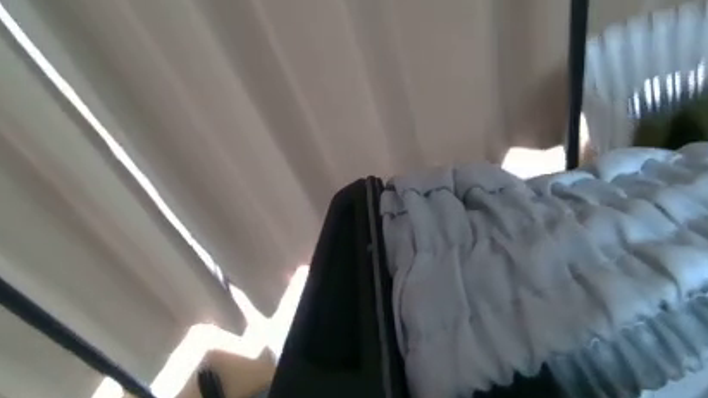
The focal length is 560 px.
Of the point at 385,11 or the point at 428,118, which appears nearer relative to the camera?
the point at 385,11

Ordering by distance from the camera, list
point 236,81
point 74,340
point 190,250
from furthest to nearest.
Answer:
point 190,250 > point 236,81 > point 74,340

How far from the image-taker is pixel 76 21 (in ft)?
2.393

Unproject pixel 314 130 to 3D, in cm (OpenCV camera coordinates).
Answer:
(-7.1, -12.3, 102.5)

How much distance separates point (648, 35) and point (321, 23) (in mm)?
513

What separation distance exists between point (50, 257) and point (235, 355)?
46.5cm

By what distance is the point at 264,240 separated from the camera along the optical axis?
1146 mm

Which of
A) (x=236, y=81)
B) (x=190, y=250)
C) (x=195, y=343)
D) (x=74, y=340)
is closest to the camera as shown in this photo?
(x=74, y=340)

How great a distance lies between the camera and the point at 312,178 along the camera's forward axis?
1.077 metres

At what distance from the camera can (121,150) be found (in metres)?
0.869

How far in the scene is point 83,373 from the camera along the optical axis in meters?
1.198

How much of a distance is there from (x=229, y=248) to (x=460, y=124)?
521 mm

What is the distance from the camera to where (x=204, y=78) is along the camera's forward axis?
86.4cm

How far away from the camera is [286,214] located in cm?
111.4

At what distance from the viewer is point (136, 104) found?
839mm

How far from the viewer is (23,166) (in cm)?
85.3

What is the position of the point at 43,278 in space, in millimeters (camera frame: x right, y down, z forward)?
(-530, 136, 953)

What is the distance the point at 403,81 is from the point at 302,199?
0.289 m

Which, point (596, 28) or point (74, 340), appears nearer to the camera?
point (74, 340)

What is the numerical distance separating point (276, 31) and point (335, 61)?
0.366 feet

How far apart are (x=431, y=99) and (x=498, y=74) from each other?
5.46 inches

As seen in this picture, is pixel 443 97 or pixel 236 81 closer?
pixel 236 81

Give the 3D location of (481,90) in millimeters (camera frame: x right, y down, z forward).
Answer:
(245, -208, 1102)
